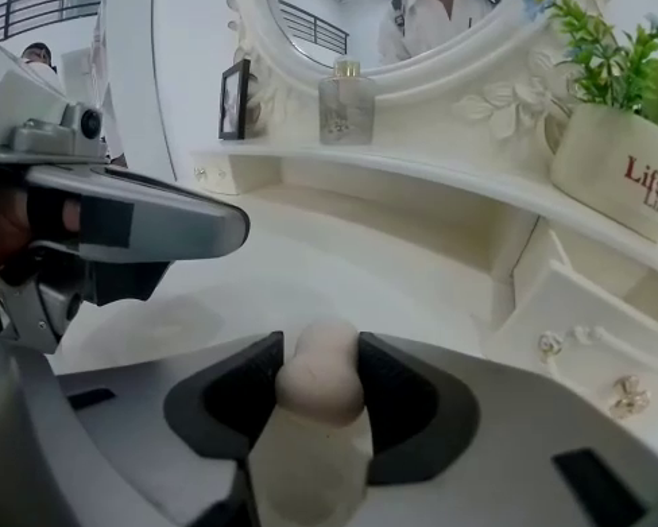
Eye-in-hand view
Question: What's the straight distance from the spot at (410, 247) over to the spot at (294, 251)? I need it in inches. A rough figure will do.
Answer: Approximately 5 inches

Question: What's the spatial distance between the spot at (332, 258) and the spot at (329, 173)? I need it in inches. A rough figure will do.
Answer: Approximately 7 inches

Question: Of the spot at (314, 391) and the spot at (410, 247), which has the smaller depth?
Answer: The spot at (314, 391)

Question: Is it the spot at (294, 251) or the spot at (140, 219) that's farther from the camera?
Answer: The spot at (294, 251)

